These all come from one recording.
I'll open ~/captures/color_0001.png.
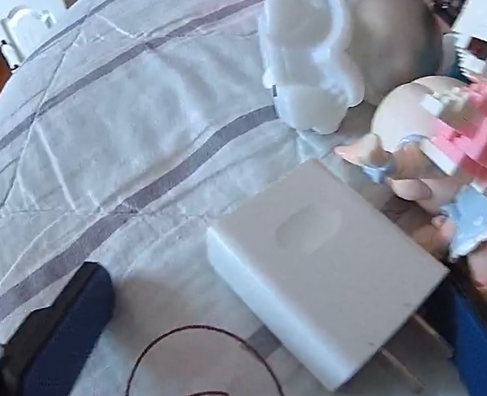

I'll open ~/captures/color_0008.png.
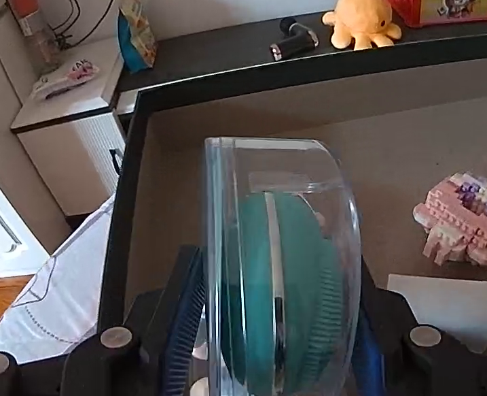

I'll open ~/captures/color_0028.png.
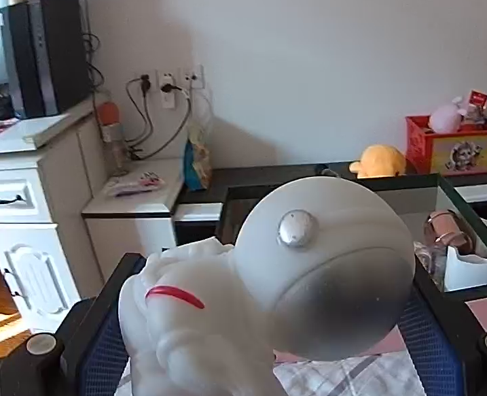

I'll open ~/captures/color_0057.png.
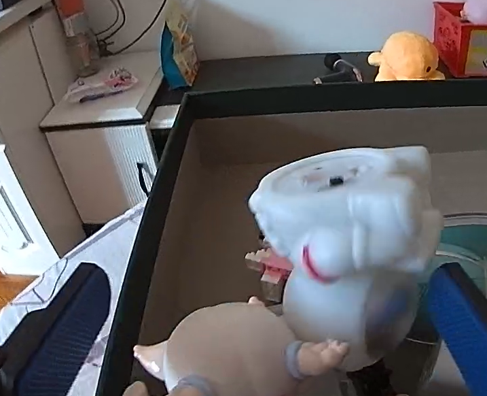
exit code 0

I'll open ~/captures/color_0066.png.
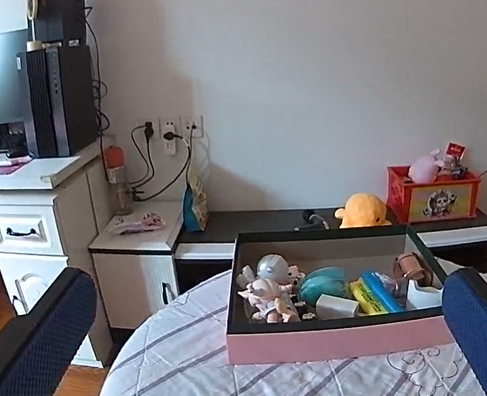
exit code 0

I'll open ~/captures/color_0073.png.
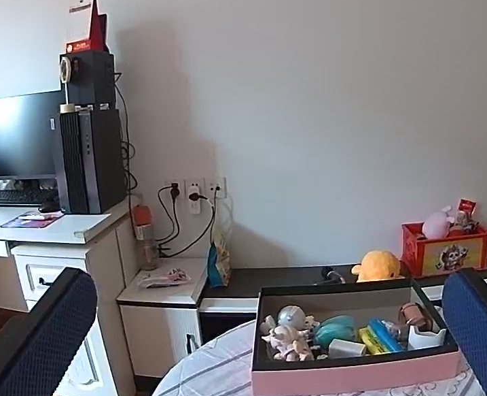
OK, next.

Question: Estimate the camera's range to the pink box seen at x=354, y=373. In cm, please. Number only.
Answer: 50.4

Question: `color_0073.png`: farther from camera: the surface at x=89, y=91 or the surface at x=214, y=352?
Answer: surface at x=89, y=91

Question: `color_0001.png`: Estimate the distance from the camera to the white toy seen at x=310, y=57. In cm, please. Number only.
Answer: 12.4

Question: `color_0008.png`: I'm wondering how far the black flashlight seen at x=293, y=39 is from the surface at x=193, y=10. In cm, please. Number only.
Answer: 37.6

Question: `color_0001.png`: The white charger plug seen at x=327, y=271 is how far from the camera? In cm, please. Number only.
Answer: 9.4

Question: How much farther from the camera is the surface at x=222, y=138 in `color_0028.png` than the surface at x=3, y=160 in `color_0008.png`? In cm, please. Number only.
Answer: 59.6

